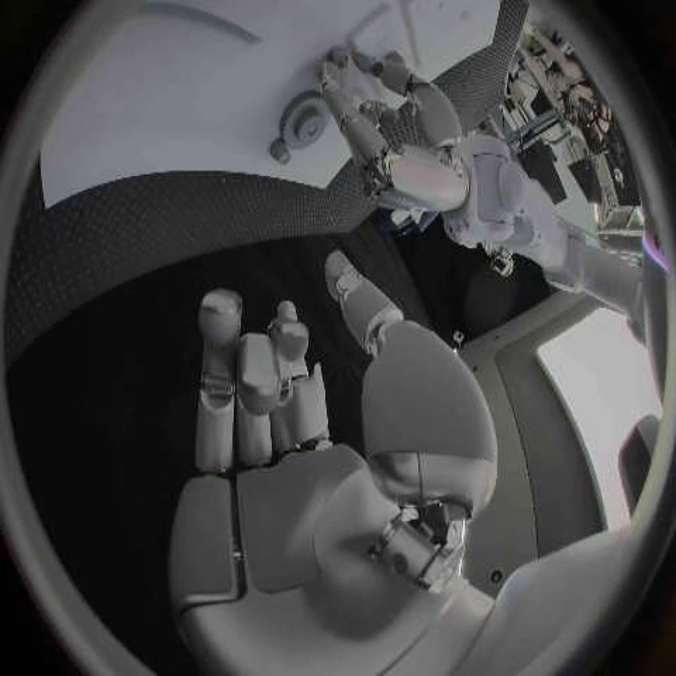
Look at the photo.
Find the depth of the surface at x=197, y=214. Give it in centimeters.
17.8
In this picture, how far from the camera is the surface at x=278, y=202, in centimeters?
28.0
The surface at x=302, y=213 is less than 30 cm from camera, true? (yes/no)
no
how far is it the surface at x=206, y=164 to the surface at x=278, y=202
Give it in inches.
6.3
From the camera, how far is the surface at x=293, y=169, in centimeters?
22.9
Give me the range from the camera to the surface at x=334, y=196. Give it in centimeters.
39.2
